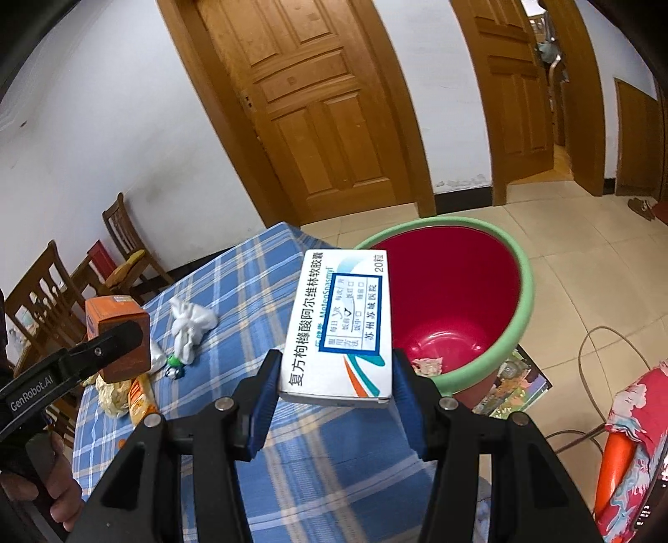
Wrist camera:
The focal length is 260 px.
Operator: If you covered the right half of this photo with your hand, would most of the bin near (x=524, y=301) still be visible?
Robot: No
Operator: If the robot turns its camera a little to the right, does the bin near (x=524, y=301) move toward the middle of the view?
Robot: Yes
